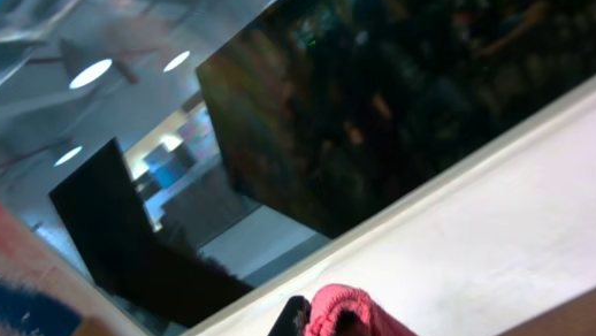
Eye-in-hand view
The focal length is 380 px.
The distance between the lens and the spot at [413, 229] is seventy-one centimetres.
The z-distance from the camera to the spot at [250, 315] is eighty-one centimetres.
Measured from the camera, the spot at [157, 275] is eighty-three centimetres away.
As far as I can tell, the spot at [116, 198] is seventy-eight centimetres from the camera.
The distance between the camera and the spot at [102, 88] comes out to two hundred seventy-four centimetres.
Checking the spot at [138, 117] against the spot at [123, 184], the one with less depth is the spot at [123, 184].
Measured in 3D, the distance from the spot at [123, 184] to the spot at [413, 229] is fifty-eight centimetres.
